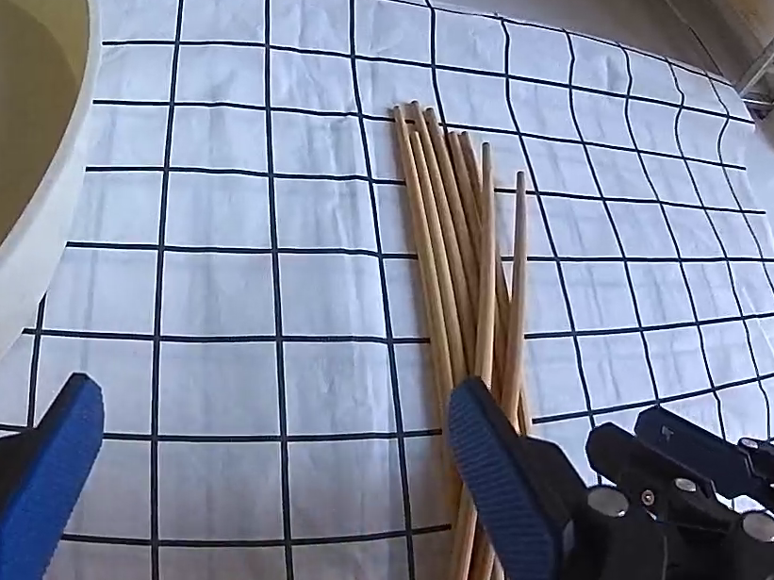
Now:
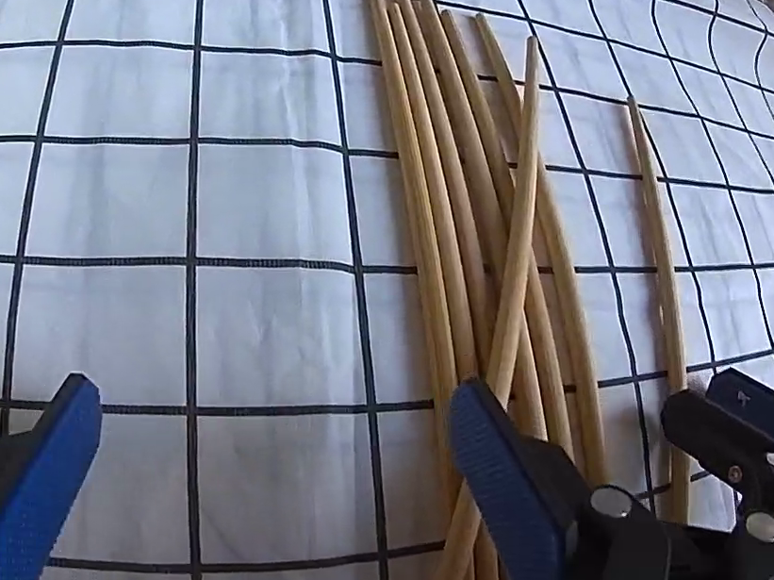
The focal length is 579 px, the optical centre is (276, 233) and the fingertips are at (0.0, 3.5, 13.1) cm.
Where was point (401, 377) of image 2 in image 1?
[420, 413]
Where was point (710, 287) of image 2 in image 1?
[656, 342]
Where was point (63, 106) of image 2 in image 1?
[176, 222]
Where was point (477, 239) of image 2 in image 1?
[472, 315]
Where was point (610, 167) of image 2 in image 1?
[577, 253]
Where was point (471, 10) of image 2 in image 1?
[473, 130]
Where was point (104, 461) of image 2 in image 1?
[225, 473]
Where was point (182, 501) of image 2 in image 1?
[278, 497]
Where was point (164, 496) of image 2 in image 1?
[267, 494]
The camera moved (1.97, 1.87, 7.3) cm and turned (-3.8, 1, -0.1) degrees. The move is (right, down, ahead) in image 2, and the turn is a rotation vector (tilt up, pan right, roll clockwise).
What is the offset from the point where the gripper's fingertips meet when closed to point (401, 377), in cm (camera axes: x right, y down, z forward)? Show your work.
In image 1: (420, 413)
Lens distortion: small
Without the rotation = (420, 413) rotated by (3.8, -1, 0.1) degrees = (407, 371)
Parallax in x = 407 − 401 = 6 px, too small to triangulate
Depth ≈ 15.0 cm
Right of the camera ≈ 3.4 cm
Down from the camera ≈ 3.9 cm
Offset = (right, down, depth) − fingertips = (3.4, 3.9, 15.0) − (0.0, 3.5, 13.1) = (3.4, 0.4, 1.9) cm
Between the fingers? no
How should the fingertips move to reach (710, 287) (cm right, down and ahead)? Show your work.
In image 1: (656, 342)
Lens distortion: too large to triangulate
Depth ≈ 18.2 cm
Right of the camera ≈ 17.3 cm
Down from the camera ≈ 2.1 cm
Offset = (right, down, depth) − fingertips = (17.3, 2.1, 18.2) − (0.0, 3.5, 13.1) = (17.3, -1.4, 5.1) cm
Between the fingers? no
